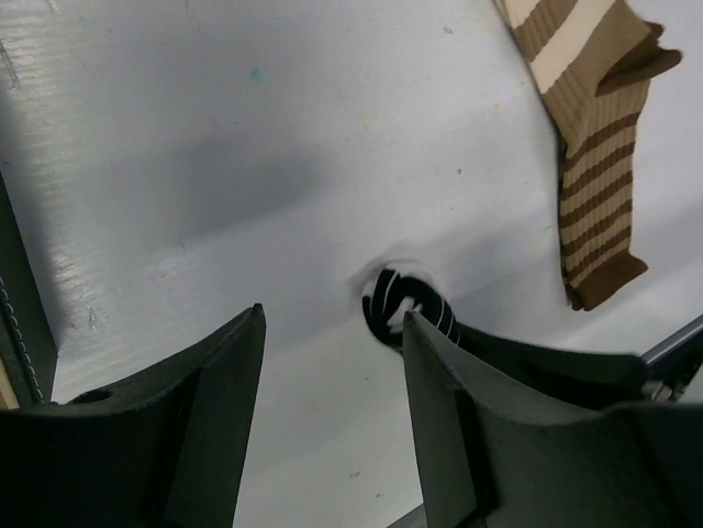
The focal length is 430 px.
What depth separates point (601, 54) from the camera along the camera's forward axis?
0.861 feet

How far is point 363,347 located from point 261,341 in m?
0.131

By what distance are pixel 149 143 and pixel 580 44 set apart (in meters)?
0.247

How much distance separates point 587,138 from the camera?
0.932ft

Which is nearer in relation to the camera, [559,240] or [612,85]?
[612,85]

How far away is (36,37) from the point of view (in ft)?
0.476

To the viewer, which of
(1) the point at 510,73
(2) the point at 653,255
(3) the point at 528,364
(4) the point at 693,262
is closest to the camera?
(3) the point at 528,364

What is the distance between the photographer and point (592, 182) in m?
0.307

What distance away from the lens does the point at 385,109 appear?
217 millimetres

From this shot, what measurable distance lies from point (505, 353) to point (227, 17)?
0.208 meters

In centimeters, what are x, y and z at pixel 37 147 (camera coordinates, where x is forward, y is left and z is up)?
(15.6, 11.5, 4.4)

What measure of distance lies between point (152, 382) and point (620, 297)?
0.436 m

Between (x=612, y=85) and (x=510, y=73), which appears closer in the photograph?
(x=510, y=73)

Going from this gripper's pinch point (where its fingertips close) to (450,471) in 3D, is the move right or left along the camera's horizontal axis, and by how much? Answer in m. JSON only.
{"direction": "right", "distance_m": 0.025}

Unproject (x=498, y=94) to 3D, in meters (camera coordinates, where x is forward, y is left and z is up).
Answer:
(0.247, -0.086, 0.100)

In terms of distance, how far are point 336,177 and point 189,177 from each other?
0.071 m

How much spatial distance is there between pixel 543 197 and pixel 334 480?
247 mm

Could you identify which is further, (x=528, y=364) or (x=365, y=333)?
(x=365, y=333)

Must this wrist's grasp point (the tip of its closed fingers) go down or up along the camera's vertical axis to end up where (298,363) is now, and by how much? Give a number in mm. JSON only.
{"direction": "down", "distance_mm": 39}

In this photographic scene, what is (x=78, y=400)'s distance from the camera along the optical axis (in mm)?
72

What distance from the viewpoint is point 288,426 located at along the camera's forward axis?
0.868 feet

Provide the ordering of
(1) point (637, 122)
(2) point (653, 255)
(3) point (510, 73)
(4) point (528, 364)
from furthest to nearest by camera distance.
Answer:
(2) point (653, 255) > (1) point (637, 122) > (3) point (510, 73) > (4) point (528, 364)

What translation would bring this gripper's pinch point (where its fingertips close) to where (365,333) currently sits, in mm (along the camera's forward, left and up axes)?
(118, -15, -24)

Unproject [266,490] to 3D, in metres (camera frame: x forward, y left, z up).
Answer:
(0.276, 0.054, -0.144)

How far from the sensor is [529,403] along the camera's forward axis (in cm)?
7.2

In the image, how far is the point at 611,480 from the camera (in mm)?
37

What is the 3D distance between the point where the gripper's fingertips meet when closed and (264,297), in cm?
8.4
